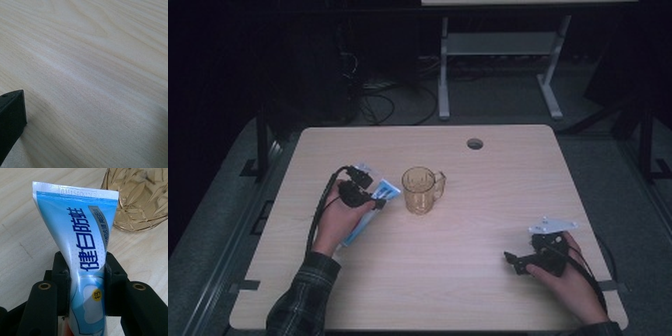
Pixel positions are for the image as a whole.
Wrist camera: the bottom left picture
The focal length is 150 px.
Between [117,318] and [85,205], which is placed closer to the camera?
[85,205]

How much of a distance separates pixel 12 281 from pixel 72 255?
0.243 ft

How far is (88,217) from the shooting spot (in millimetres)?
88

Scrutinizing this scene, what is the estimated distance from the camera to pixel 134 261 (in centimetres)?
15.3

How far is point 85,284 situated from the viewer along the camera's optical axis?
8.0cm

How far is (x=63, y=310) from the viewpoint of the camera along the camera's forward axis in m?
0.078

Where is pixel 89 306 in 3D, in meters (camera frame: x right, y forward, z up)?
(0.003, 0.079, -0.028)

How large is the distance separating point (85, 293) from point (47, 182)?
134 millimetres

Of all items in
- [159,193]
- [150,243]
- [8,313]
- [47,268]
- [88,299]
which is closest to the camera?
[8,313]

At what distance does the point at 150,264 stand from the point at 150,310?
0.105 metres

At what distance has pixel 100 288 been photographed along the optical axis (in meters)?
0.081

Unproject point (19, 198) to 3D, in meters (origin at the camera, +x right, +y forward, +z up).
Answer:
(-0.066, 0.149, 0.055)

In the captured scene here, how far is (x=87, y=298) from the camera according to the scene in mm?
79

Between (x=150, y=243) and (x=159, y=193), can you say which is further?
(x=150, y=243)

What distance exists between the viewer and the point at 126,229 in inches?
6.12

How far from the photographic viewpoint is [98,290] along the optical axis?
0.081m

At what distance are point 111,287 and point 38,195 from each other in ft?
0.209
